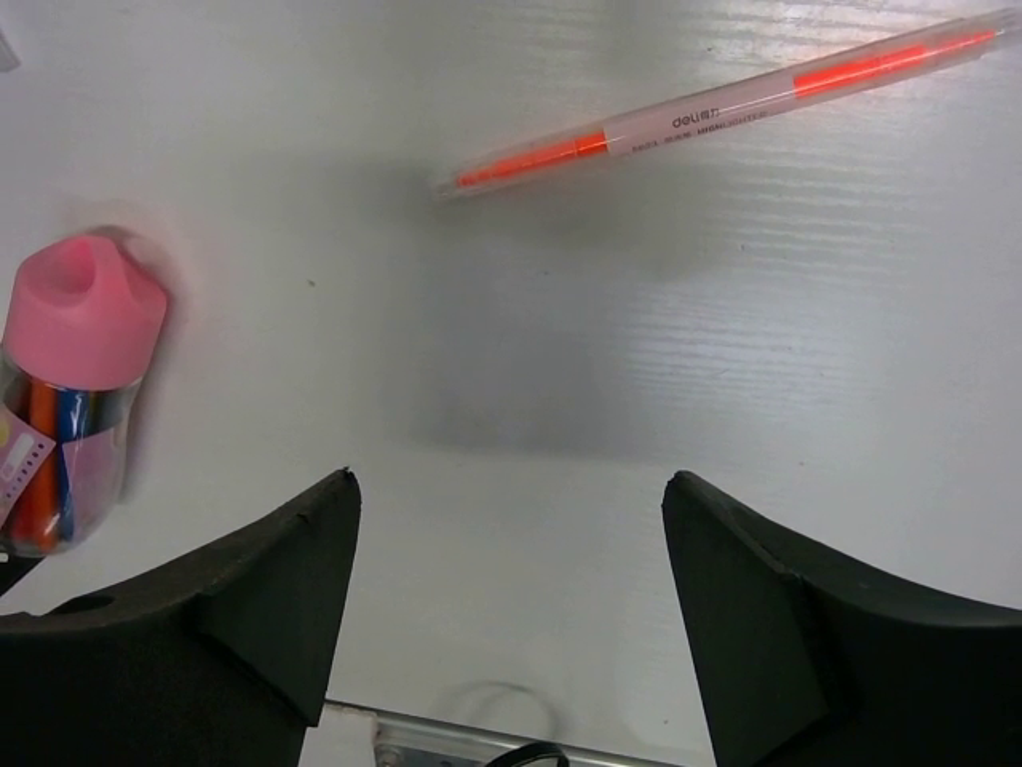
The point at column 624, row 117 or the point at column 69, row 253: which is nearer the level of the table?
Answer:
point at column 624, row 117
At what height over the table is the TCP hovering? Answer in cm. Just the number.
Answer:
7.2
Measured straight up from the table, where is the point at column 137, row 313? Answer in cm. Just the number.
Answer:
2.4
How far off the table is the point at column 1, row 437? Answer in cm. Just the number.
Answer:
4.1
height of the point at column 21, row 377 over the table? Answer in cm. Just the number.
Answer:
4.0
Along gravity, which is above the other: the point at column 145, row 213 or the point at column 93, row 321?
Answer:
point at column 93, row 321
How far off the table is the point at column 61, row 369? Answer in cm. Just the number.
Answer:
4.0
